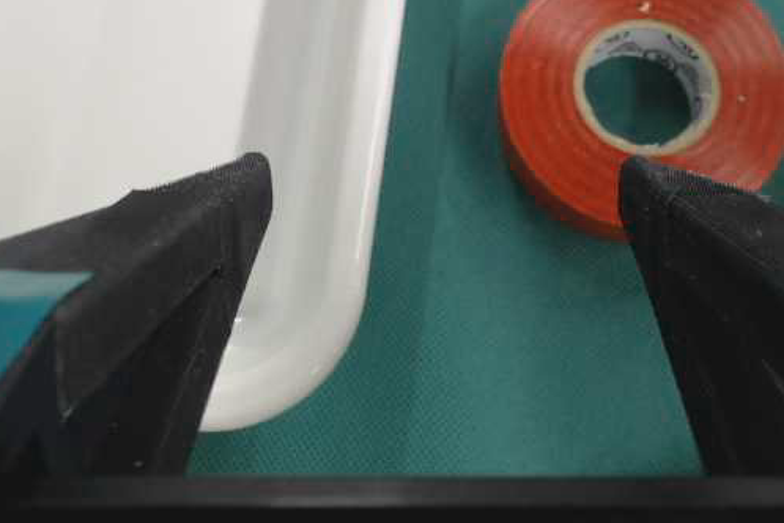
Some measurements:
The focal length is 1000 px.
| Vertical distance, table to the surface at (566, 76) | 0.02 metres. |
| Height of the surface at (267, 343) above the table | 0.03 metres. |
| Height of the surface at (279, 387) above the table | 0.04 metres. |
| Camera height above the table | 0.25 metres. |
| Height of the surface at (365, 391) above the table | 0.00 metres. |
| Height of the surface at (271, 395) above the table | 0.04 metres. |
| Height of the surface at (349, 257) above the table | 0.04 metres. |
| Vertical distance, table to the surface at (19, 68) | 0.00 metres. |
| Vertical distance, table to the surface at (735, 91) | 0.02 metres. |
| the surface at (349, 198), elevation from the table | 0.04 metres. |
